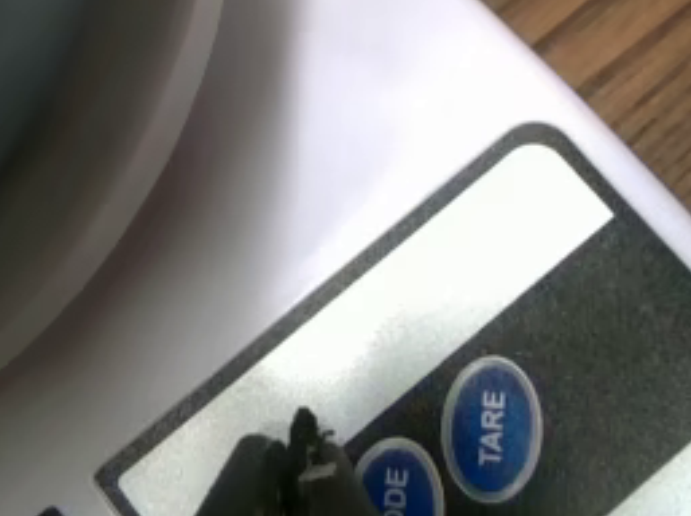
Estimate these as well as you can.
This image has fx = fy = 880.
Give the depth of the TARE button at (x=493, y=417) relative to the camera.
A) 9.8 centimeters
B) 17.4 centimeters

A

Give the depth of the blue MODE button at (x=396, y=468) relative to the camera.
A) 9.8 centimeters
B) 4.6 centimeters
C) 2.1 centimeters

A

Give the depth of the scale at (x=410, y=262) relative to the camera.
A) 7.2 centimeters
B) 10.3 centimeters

B

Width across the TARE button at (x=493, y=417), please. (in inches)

0.4 inches

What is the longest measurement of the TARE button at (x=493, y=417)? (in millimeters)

15 millimeters

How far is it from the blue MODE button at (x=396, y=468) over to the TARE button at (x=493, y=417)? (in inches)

0.5 inches

